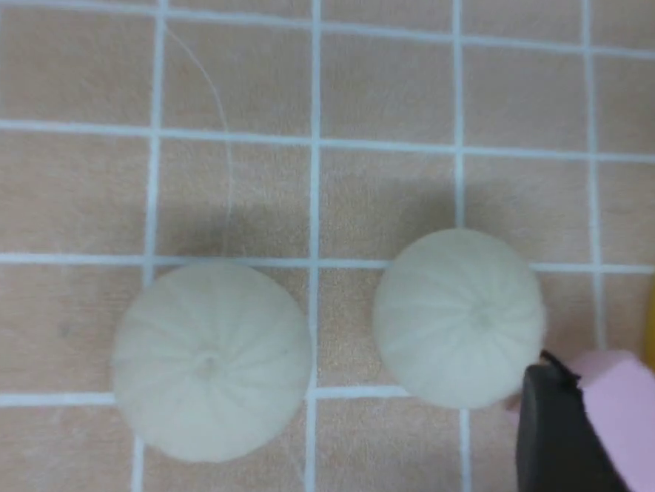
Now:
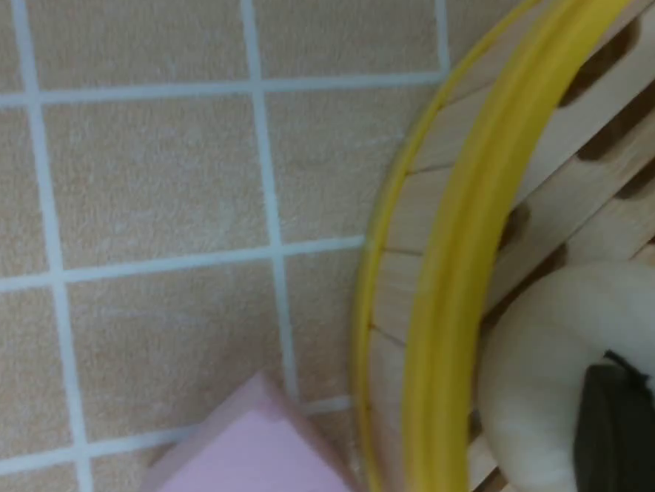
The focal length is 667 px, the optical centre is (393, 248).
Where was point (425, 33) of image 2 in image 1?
out of view
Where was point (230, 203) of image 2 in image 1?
[570, 232]
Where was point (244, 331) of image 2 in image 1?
[572, 322]
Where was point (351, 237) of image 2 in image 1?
[646, 266]
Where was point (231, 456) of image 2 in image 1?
[609, 385]
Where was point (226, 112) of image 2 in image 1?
[572, 171]
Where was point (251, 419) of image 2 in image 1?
[621, 363]
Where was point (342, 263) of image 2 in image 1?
[639, 284]
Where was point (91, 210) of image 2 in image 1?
[486, 225]
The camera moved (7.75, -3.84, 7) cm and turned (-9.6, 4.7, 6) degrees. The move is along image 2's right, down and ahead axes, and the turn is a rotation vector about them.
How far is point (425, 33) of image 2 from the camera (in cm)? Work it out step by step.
In image 1: out of view, so can't triangulate
Depth ≈ 17.1 cm
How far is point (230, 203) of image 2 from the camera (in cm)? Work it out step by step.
In image 1: (570, 232)
Lens distortion: small
Without the rotation = (570, 232) rotated by (9.6, -4.7, -6) degrees = (507, 104)
Shift in x = 507 − 230 = 277 px
Pixels from centre = 507 − 393 = 114 px
Depth = (focal length × move right − pixels from centre × move ahead) / shift = (667 × 7.75 − 114 × 7) / 277 = (5169.25 − 798) / 277 = 4371.25 / 277 = 15.8 cm
